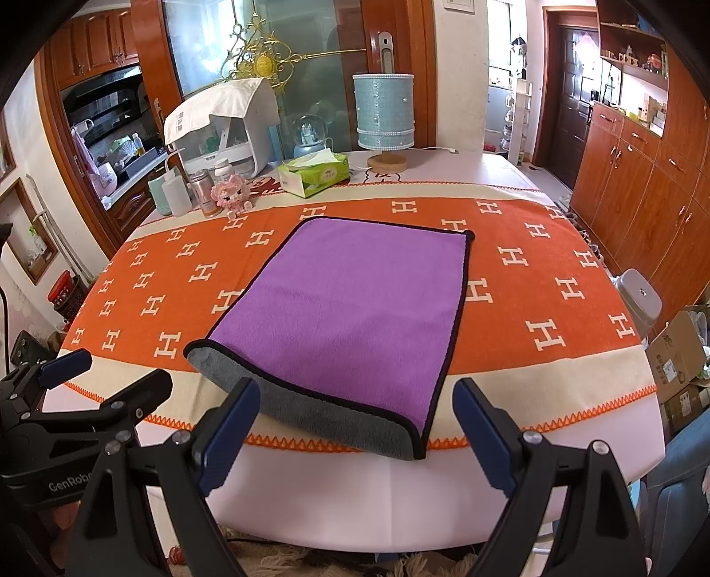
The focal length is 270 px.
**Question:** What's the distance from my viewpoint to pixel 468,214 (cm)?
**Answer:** 45.3 cm

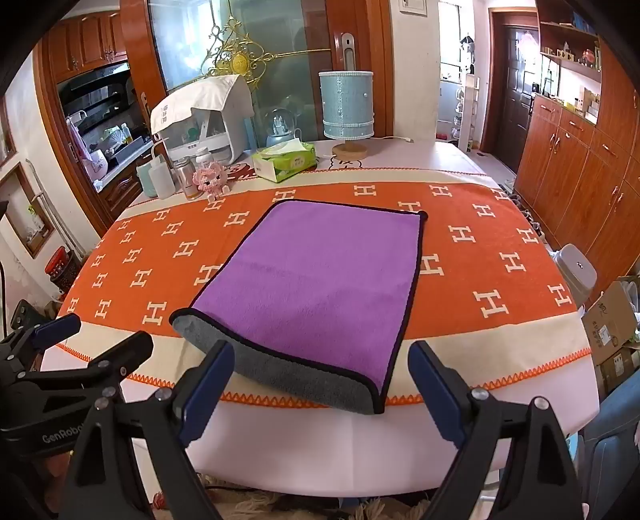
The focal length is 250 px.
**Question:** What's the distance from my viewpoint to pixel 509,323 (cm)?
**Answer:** 26.0 cm

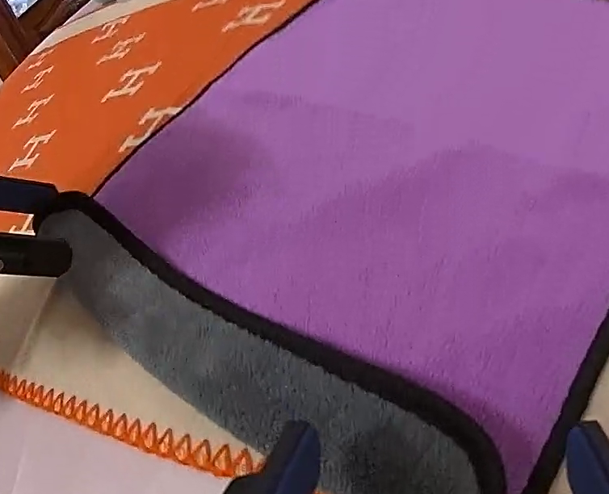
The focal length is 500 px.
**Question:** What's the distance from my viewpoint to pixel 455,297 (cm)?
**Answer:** 17.0 cm

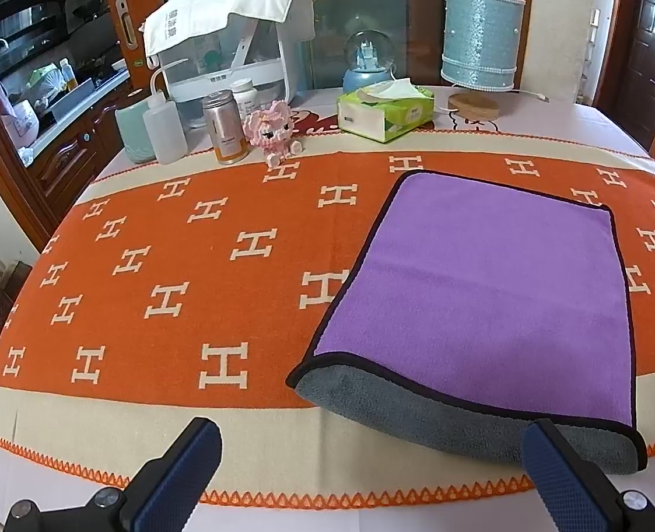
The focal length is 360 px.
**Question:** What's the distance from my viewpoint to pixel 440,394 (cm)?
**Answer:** 24.3 cm

